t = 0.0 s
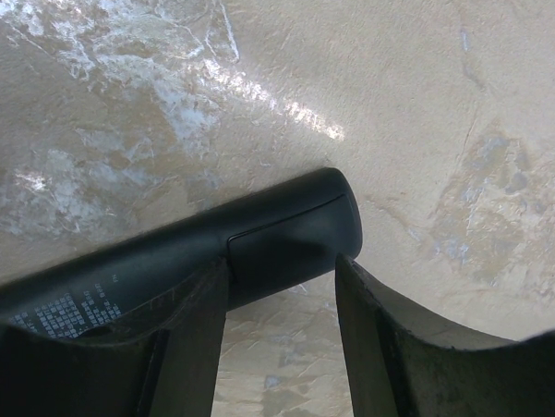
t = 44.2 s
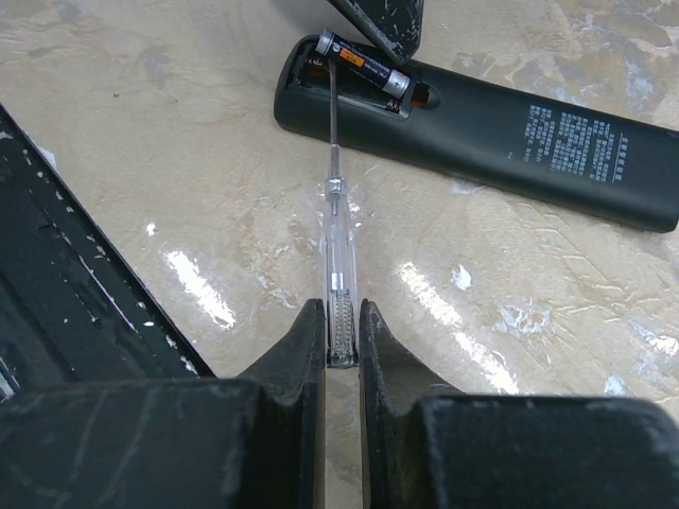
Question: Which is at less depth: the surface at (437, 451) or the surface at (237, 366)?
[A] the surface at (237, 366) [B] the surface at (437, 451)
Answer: B

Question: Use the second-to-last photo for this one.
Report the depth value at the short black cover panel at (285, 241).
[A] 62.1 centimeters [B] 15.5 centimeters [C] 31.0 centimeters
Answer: B

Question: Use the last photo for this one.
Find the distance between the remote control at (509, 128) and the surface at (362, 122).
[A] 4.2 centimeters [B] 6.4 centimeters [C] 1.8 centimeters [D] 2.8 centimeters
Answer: B

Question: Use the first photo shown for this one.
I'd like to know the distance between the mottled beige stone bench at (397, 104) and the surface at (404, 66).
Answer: 1.7 centimeters

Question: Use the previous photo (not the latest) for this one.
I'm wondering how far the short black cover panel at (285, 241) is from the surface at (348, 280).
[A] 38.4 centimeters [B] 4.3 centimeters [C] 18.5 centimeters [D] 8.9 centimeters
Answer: B

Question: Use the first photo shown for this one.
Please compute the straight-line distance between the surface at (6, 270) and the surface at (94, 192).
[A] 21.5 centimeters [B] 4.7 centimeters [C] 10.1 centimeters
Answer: B

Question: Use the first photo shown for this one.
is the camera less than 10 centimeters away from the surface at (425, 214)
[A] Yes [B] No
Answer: B

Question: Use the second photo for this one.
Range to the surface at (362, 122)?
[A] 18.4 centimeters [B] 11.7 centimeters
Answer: A

